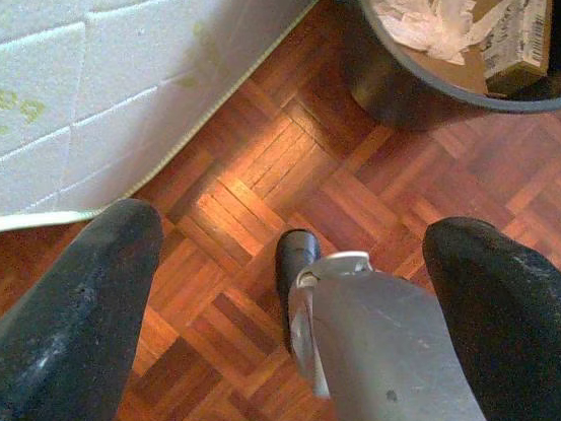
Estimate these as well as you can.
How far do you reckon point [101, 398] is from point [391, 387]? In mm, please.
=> approximately 109 mm
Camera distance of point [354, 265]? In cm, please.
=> approximately 34.6 cm
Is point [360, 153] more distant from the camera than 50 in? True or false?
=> false
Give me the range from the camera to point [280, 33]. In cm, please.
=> approximately 59.2 cm
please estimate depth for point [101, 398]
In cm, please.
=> approximately 6.6 cm
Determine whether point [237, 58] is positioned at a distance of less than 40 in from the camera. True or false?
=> true
